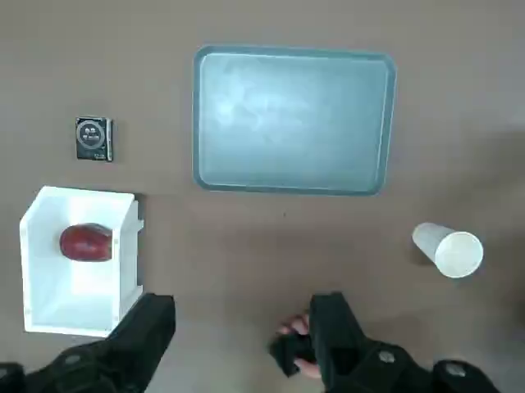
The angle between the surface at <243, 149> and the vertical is 90°.
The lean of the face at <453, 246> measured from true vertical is 82°.
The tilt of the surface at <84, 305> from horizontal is 87°.
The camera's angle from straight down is 10°.
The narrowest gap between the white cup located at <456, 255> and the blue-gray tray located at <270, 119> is 9.1 cm.
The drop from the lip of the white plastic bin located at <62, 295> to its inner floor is 10.7 cm.
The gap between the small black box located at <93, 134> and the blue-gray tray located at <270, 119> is 13.8 cm.
